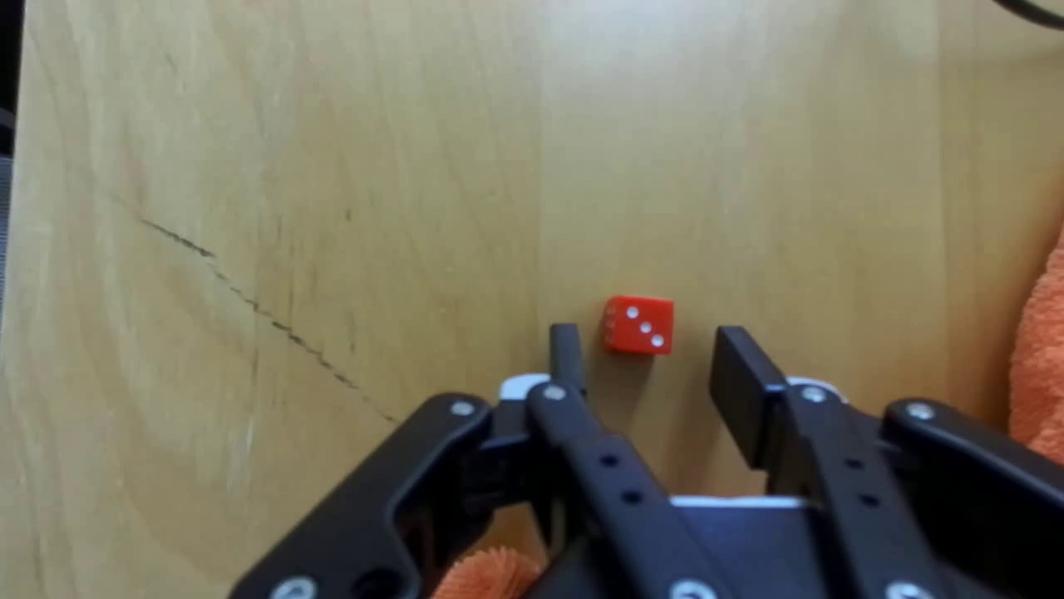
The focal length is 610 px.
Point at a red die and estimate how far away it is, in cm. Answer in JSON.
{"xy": [640, 324], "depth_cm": 16.4}
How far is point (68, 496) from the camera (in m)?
0.163
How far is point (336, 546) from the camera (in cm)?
8.4
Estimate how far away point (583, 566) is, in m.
0.083
